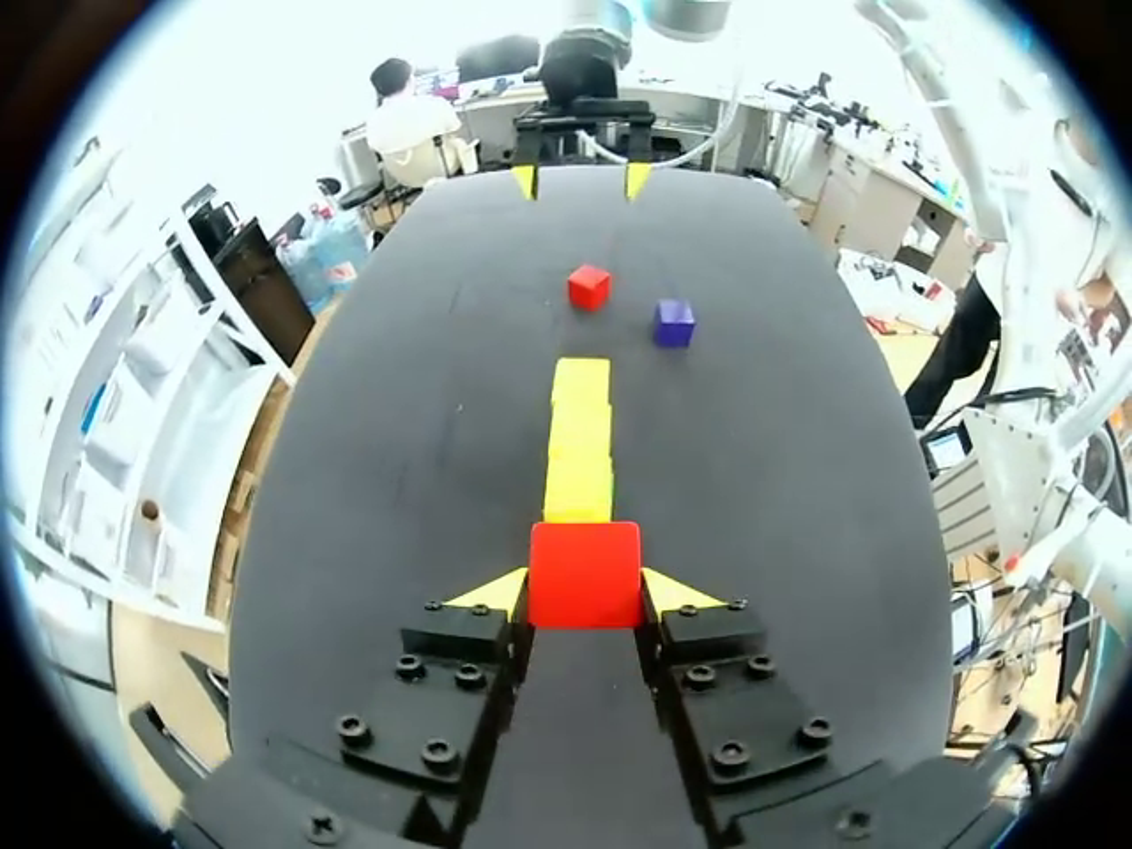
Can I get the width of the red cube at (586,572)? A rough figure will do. 0.03 m.
